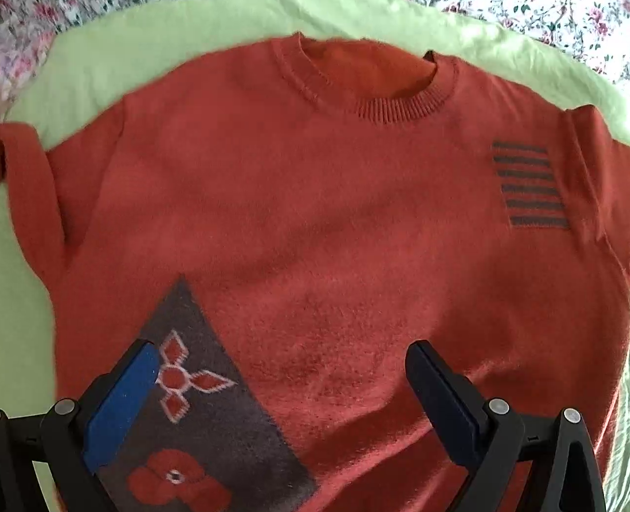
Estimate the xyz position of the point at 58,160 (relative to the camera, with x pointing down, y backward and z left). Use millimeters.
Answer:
(-93, -206, 246)

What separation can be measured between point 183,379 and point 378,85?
0.26 meters

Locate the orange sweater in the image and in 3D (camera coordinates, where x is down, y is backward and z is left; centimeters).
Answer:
[288,220], at (-2.3, -19.9, 1.7)

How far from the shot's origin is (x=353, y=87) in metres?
0.22

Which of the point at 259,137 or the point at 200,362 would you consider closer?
the point at 200,362

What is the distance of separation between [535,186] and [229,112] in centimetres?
27.2

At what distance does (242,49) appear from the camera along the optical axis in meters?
0.22

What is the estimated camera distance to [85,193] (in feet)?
0.65

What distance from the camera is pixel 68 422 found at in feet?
0.16

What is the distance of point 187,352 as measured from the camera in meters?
0.17

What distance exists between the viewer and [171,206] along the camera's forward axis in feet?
0.64

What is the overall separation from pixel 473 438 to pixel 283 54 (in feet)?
0.92

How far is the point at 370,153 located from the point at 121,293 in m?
0.21

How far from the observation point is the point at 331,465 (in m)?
0.15

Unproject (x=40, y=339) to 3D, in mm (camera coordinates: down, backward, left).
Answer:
(72, -166, 222)

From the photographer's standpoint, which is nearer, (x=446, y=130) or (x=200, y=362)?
(x=200, y=362)

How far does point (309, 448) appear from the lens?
0.509ft
